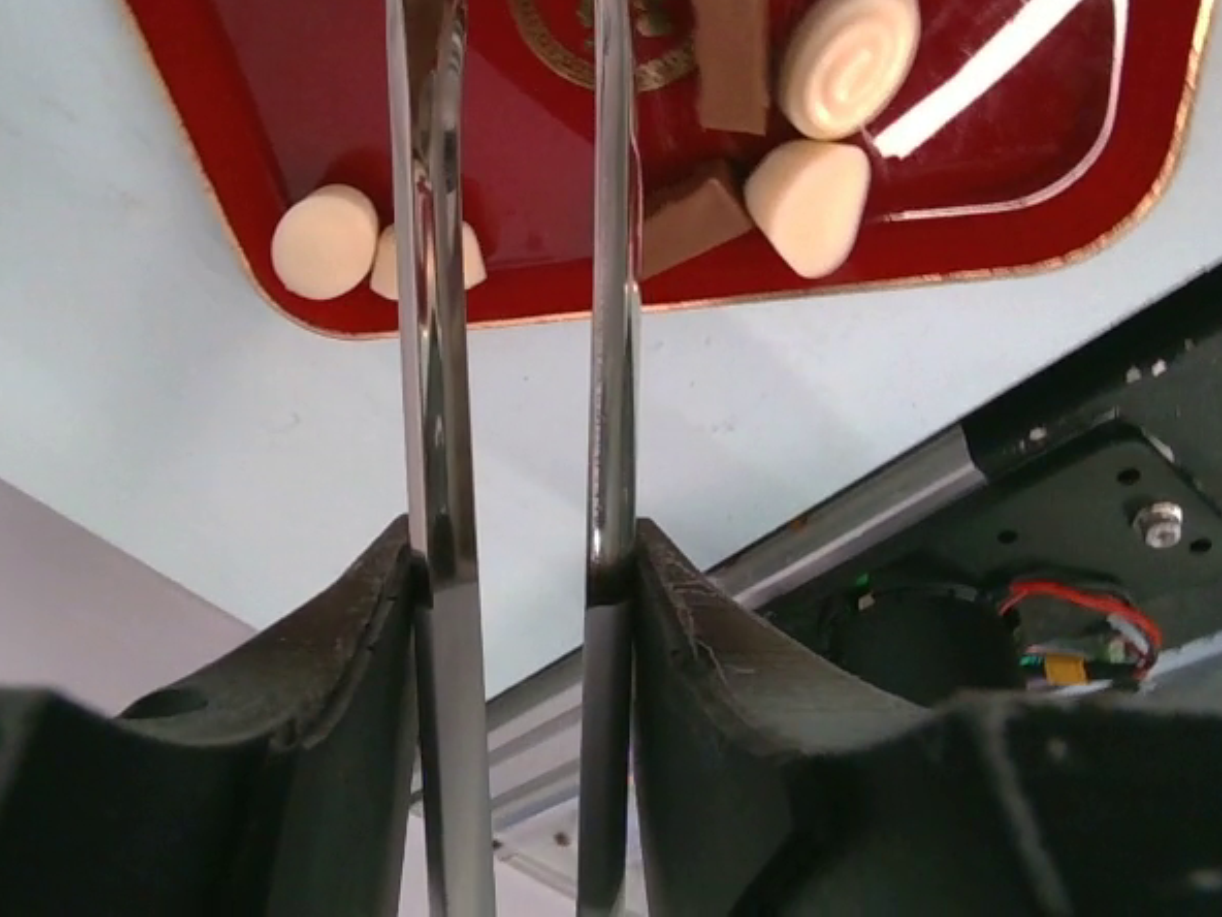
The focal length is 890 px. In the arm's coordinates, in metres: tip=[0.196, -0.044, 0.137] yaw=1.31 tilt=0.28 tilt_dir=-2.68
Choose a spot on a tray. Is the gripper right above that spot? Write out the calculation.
Tray: pixel (1041, 168)
Spot straight below the gripper: (526, 528)
Offset right in the picture ≈ 0.106 m
Offset up in the picture ≈ 0.019 m
Picture right, in the arm's axes = (cos(yaw), sin(yaw)) = (cos(1.31), sin(1.31)) = (0.258, 0.966)
Picture up, in the arm's axes = (-sin(yaw), cos(yaw)) = (-0.966, 0.258)
Move = offset right * picture right + offset up * picture up = 0.106 * (0.258, 0.966) + 0.019 * (-0.966, 0.258) = (0.009, 0.107) m
Target = tip + move = (0.196, -0.044) + (0.009, 0.107) = (0.205, 0.063) m
Length of the move = sqrt(0.009^2 + 0.107^2) = 0.107 m
Lined up (within 0.02 m)? 0.107 >= 0.02, so no
